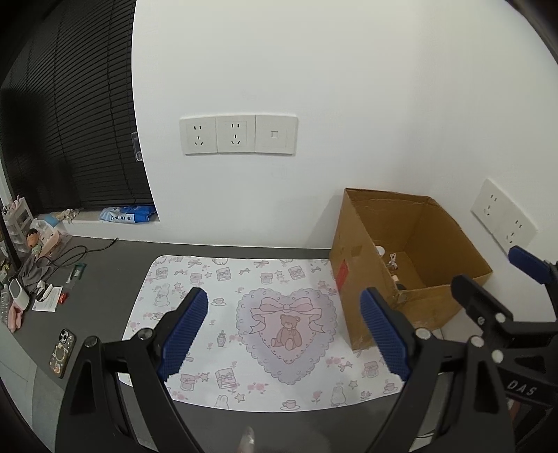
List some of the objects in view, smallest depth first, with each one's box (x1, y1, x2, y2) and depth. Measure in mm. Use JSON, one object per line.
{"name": "white power socket", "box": [179, 117, 217, 154], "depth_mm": 414}
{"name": "white power socket", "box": [216, 115, 256, 153], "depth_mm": 418}
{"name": "white bear print mat", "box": [123, 256, 402, 412], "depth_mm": 423}
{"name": "blue plastic package", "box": [99, 205, 156, 223], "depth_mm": 544}
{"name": "brown cardboard box", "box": [330, 189, 492, 350], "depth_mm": 608}

